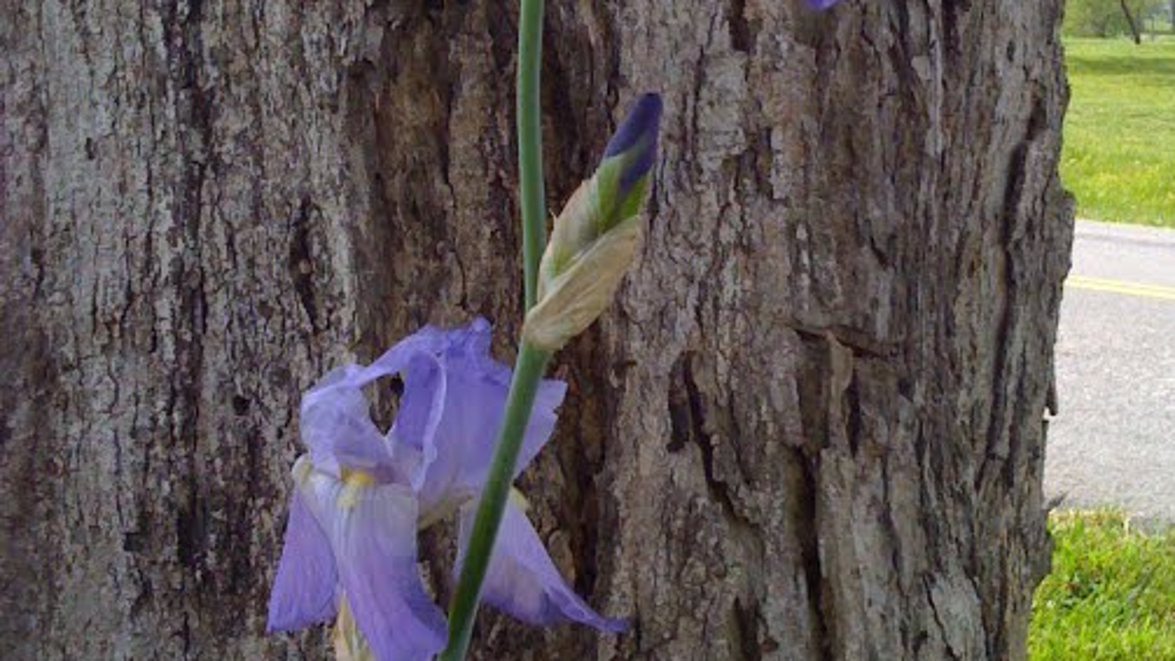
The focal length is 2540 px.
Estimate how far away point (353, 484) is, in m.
0.660
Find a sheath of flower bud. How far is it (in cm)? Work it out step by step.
Location: (596, 234)
Edge pixels: (545, 351), (657, 96)
Apparent span = √((657 - 545)² + (351 - 96)²) = 279 px
True span ≈ 6.4 cm
Distance from the camera = focal length · true span / apparent span = 2540 · 6.4 / 279 = 58.3 cm
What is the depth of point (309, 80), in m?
0.865
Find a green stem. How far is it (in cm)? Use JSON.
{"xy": [470, 578], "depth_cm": 62.2}
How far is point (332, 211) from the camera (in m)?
0.871
